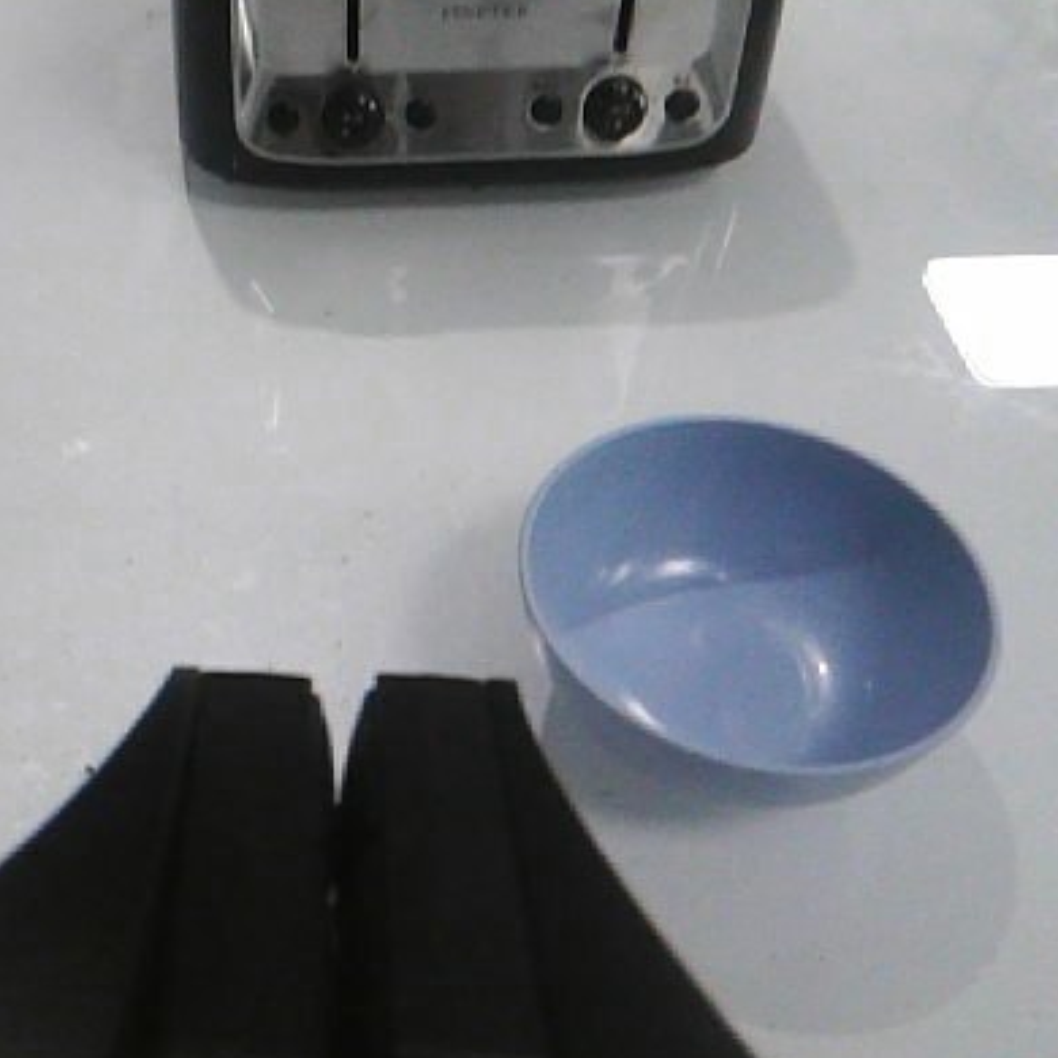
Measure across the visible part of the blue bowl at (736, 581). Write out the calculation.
Real size ~ 13.1 cm
Edges: (542, 488), (969, 702)
Size in the image = sqrt((969 - 542)**2 + (702 - 488)**2) = 478 px
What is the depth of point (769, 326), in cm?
55.2
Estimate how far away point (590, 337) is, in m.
0.548
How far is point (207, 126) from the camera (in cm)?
58.9
